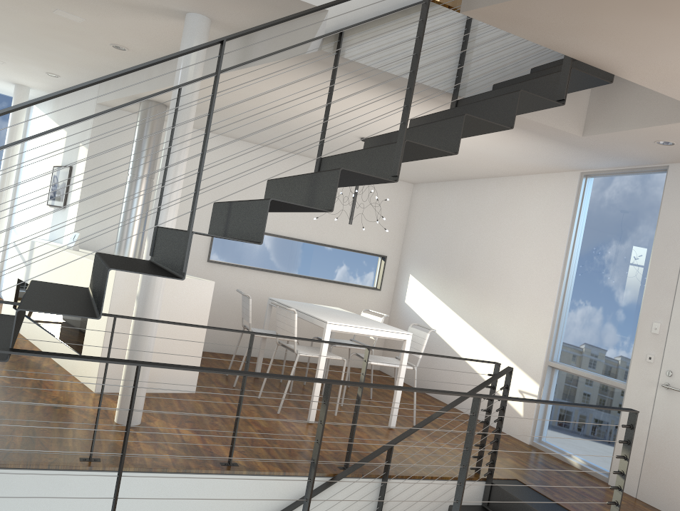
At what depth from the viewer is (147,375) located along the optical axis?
3697mm

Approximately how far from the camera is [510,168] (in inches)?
212

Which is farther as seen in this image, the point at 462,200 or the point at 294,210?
the point at 462,200

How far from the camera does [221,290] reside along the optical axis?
21.4 feet

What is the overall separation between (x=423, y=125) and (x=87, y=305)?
5.24 ft

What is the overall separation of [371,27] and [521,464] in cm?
302

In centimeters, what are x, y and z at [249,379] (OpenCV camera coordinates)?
(-79, 109, 553)

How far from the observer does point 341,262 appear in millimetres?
7145

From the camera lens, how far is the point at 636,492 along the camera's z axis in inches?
158

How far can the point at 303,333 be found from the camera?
6.92 m

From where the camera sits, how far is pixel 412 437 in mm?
4542

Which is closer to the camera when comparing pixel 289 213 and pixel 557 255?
pixel 557 255

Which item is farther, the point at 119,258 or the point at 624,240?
the point at 624,240

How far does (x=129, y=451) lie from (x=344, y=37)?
241 cm

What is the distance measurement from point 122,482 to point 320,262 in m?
4.25

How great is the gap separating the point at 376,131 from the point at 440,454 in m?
2.44

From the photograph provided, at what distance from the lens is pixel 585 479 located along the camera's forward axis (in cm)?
425

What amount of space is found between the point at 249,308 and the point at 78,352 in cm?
133

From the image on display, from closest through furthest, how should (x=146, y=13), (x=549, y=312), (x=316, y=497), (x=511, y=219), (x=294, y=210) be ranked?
(x=294, y=210) < (x=316, y=497) < (x=146, y=13) < (x=549, y=312) < (x=511, y=219)

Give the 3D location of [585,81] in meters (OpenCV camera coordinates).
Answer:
(1.11, -0.79, 2.89)

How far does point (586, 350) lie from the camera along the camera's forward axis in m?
4.69

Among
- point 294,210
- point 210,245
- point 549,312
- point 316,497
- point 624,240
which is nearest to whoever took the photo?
point 294,210

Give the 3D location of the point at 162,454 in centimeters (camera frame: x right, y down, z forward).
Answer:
(-93, 104, 327)
